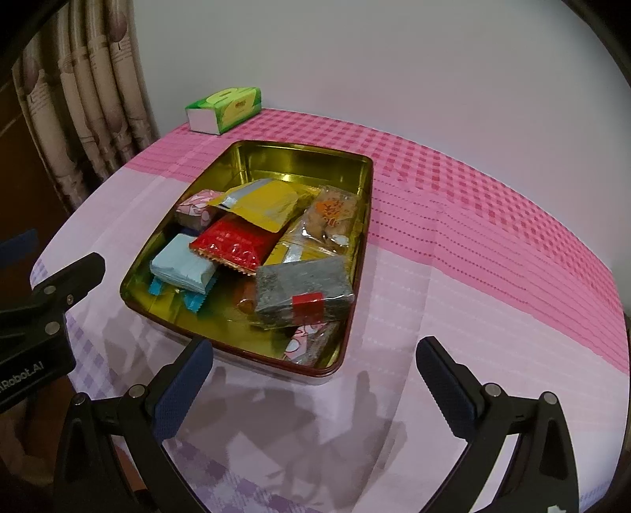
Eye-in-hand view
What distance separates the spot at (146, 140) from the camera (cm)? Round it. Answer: 64 centimetres.
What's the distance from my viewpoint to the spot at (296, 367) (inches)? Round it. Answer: 5 inches.
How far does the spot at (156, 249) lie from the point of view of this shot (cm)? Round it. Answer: 18 centimetres.
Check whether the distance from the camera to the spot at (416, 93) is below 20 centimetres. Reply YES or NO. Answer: NO.
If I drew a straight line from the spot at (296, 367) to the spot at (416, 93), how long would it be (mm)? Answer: 456 millimetres.
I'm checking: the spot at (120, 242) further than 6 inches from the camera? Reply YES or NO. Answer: YES.
